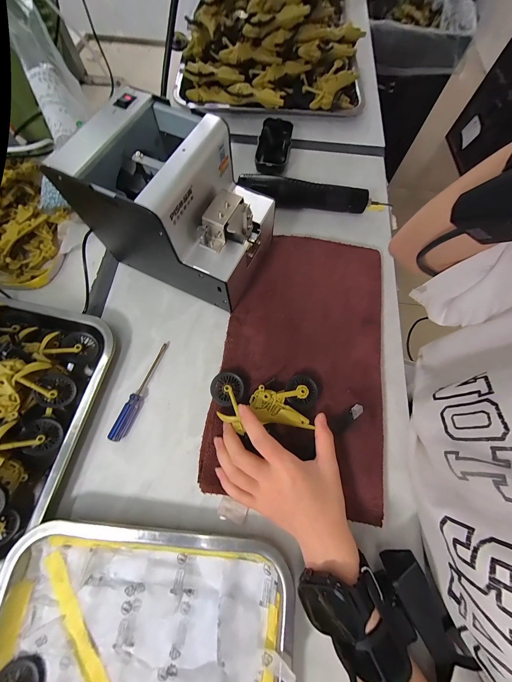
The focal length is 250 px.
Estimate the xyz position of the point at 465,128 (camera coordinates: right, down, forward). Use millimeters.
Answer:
(1180, -1193, 1380)

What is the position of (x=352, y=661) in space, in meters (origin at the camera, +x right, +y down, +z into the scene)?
(0.074, 0.245, 0.188)

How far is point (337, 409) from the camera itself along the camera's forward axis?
0.286 metres

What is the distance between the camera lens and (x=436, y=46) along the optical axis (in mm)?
775

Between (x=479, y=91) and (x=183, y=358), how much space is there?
2098 millimetres

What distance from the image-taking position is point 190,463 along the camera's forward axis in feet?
0.890

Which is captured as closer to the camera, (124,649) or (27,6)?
(124,649)

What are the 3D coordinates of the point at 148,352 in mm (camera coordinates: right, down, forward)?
(-136, 14, 312)

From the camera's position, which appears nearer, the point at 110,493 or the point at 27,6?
the point at 110,493

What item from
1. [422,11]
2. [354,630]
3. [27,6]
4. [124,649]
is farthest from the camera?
[422,11]

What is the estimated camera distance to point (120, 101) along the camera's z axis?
235 millimetres

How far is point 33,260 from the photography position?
1.060ft

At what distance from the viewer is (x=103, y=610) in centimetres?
22.2

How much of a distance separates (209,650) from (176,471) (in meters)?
0.149

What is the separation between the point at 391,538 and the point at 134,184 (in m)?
0.467

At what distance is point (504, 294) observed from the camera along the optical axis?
0.208m

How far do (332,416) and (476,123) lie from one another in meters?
1.992

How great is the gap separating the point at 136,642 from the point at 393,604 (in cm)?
22.8

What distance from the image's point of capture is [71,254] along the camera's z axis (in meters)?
0.343

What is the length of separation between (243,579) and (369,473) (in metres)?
0.161

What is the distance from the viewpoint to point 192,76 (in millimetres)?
418

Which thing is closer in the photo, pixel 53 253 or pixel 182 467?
pixel 182 467

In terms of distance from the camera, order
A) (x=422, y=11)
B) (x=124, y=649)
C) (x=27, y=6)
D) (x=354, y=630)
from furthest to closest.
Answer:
(x=422, y=11), (x=27, y=6), (x=124, y=649), (x=354, y=630)
